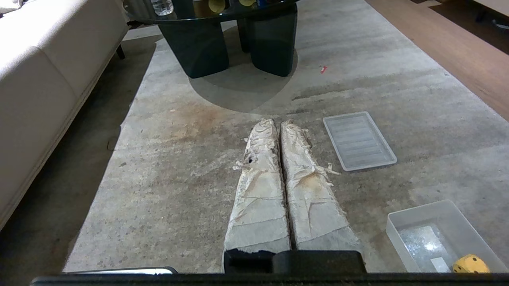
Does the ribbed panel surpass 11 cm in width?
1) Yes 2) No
1
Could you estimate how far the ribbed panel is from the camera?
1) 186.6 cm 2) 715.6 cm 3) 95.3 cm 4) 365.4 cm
3
